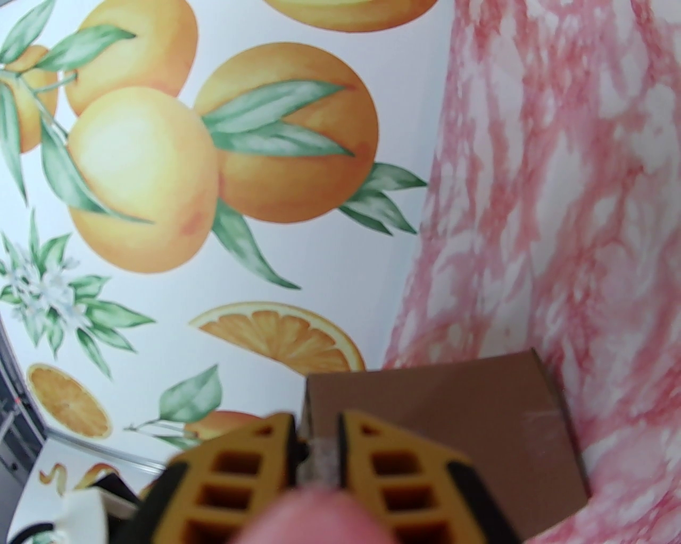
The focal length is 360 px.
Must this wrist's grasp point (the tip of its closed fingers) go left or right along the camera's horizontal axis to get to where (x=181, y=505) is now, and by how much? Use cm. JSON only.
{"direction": "left", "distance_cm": 2.6}

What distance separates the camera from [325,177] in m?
0.508

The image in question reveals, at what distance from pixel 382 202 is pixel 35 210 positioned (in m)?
0.635

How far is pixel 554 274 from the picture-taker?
0.711 ft

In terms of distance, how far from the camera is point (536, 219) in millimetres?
243

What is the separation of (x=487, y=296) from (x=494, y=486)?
203 mm

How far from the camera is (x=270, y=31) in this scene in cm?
41.5

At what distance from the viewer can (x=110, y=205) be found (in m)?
0.505

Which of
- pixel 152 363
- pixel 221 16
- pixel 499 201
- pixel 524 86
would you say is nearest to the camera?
pixel 524 86

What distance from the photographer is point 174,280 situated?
0.567m

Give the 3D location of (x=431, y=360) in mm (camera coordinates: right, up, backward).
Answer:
(142, -133, -419)

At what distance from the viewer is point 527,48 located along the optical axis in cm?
23.5

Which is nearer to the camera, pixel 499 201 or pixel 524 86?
pixel 524 86

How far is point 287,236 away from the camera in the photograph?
54.4cm

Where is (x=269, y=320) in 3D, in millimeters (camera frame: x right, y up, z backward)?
(-86, -112, -606)

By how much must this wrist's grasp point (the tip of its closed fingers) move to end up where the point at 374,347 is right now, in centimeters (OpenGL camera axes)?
(10.1, -12.1, -54.9)

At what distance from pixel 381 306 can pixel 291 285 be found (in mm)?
159

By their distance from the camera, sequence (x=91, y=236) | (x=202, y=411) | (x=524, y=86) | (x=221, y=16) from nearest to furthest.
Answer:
1. (x=524, y=86)
2. (x=221, y=16)
3. (x=91, y=236)
4. (x=202, y=411)

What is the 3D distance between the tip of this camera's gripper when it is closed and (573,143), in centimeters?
24.8

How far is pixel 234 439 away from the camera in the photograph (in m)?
0.071

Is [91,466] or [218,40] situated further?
[91,466]

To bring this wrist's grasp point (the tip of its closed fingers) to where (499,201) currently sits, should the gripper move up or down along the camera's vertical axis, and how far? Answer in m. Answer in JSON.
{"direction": "up", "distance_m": 0.101}

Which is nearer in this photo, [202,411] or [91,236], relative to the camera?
[91,236]

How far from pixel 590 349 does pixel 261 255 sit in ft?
1.556

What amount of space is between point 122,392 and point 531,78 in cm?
92.2

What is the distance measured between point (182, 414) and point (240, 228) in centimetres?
48.8

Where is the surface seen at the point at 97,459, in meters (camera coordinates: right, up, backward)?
(-0.673, -0.620, -0.757)
